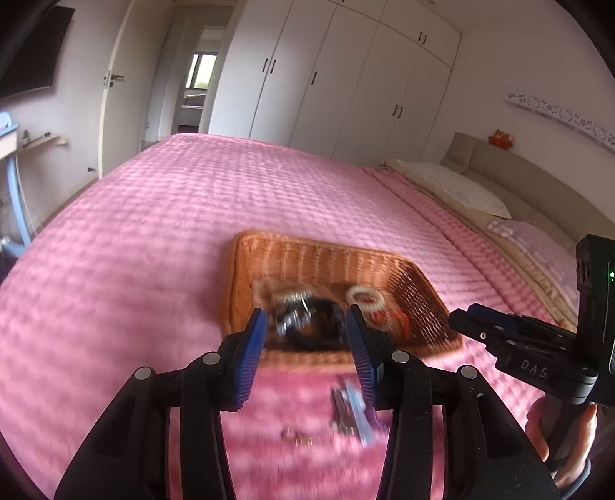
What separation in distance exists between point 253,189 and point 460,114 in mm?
2239

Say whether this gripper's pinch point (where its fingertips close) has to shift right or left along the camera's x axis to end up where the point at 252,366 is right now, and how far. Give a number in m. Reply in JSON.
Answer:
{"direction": "left", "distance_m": 0.023}

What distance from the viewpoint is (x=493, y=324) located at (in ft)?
0.43

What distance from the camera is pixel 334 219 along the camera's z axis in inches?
22.32

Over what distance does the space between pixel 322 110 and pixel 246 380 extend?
2.10 metres

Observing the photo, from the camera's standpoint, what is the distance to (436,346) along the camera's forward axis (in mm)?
226

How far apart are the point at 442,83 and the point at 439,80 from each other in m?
0.05

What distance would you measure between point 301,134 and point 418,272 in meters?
1.84

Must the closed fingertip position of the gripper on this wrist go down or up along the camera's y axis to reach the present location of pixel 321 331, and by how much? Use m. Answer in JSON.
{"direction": "down", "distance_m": 0.045}

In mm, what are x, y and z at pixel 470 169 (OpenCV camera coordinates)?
(1232, -647, 1393)

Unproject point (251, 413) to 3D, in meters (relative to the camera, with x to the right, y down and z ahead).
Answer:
(-0.050, 0.142, 0.172)

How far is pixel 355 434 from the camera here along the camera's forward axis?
17.7 centimetres

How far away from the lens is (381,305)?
30.1cm

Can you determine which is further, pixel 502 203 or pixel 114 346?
pixel 502 203

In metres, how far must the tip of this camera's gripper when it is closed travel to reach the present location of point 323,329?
0.12

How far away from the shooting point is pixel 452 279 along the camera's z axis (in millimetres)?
517

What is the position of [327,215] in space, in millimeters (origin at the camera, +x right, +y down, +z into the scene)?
(49, -96, 576)

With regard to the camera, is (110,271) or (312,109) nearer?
(110,271)

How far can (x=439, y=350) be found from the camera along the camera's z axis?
0.22 meters

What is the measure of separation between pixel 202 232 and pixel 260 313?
11.64 inches

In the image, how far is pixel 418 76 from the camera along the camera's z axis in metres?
1.62

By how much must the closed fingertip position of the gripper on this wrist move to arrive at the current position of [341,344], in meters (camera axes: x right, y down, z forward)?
(0.033, 0.055, 0.091)

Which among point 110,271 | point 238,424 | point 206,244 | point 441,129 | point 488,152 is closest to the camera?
point 238,424

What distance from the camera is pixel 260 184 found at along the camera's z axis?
0.62 metres

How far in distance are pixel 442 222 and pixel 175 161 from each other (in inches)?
40.63

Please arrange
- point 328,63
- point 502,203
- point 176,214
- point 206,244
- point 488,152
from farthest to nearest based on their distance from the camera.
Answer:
point 328,63 > point 488,152 > point 502,203 > point 176,214 > point 206,244

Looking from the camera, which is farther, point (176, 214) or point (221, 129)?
point (221, 129)
